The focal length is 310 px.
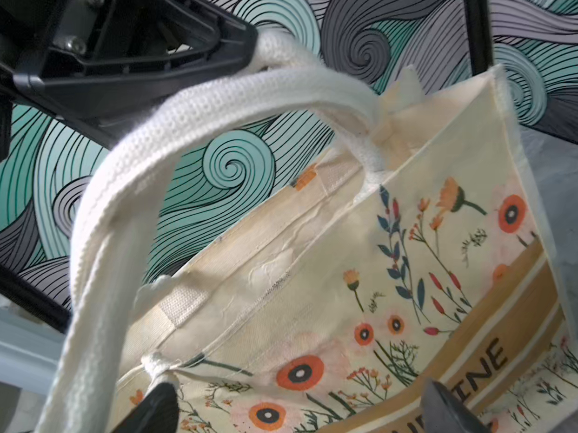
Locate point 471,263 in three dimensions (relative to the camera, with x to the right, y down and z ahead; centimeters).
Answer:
(12.4, 3.0, 21.0)

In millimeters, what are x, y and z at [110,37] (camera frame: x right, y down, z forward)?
(-72, -68, 129)

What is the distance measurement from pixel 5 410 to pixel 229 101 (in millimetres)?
816

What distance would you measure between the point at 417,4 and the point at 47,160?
2.338ft

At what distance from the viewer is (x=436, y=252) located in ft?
0.653

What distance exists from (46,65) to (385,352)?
0.224m

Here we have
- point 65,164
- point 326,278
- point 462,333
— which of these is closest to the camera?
point 326,278

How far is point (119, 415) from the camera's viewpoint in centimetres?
22.2

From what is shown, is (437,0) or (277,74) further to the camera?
(437,0)

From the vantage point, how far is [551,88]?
21.49 inches

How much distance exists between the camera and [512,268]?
21.9 cm

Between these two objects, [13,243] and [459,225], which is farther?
[13,243]

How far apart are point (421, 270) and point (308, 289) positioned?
7.6 cm

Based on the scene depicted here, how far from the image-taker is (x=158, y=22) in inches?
5.68

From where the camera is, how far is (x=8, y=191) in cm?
56.4

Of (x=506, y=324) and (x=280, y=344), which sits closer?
(x=280, y=344)

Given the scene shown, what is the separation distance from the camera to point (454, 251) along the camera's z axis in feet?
0.667

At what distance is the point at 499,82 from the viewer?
0.180m

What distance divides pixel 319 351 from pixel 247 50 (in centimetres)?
16.1

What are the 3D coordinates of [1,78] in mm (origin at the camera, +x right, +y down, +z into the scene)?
(-110, -50, 124)

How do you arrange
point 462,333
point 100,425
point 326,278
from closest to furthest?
point 100,425 < point 326,278 < point 462,333

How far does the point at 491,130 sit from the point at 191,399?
244 mm

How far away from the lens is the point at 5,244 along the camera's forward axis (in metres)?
0.606
